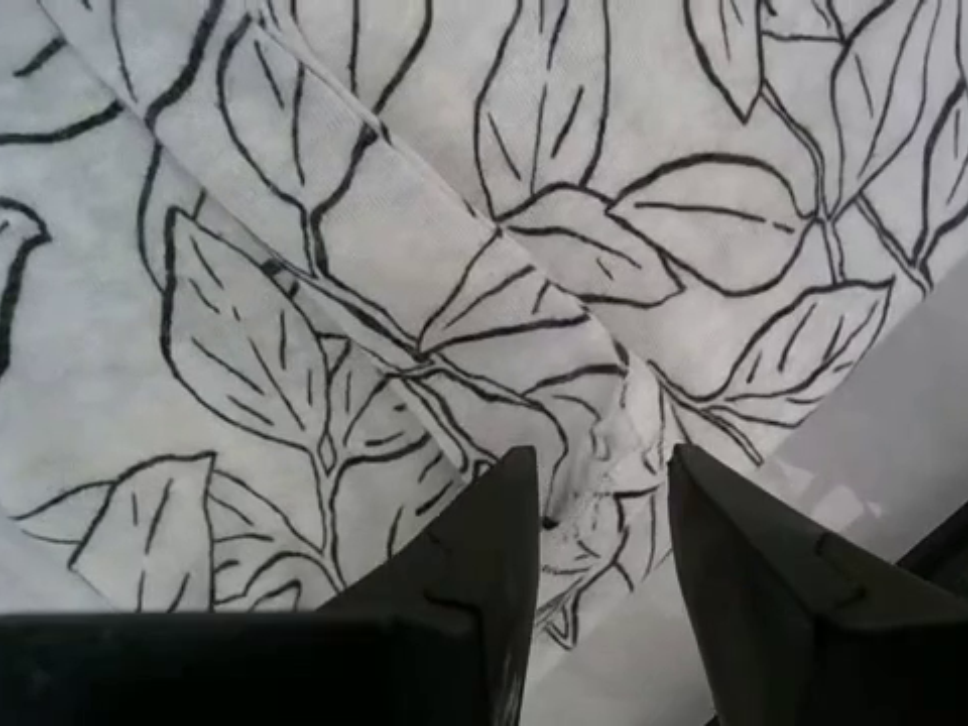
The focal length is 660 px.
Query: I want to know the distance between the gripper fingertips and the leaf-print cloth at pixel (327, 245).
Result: The leaf-print cloth is located 2.5 inches from the end effector's fingertips.
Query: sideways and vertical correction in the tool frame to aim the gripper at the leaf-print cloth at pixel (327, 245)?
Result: The in-plane displacement from the gripper axis to the leaf-print cloth at pixel (327, 245) amounts to 1.9 inches left and 1.4 inches up.
